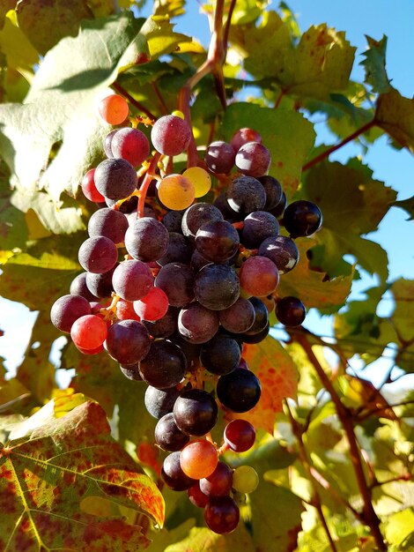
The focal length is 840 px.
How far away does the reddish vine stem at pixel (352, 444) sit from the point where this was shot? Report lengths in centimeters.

The camera is 50.6 cm from the reddish vine stem at pixel (352, 444).

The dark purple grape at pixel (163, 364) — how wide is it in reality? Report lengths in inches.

The dark purple grape at pixel (163, 364): about 0.7 in.

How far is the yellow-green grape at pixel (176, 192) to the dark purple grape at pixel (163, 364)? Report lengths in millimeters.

About 65 mm, straight-line.

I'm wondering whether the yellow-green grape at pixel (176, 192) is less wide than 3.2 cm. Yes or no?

Yes

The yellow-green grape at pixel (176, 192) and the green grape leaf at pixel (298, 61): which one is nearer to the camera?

I'd say the yellow-green grape.

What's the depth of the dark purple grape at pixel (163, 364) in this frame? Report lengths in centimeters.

That's 30.8 cm.

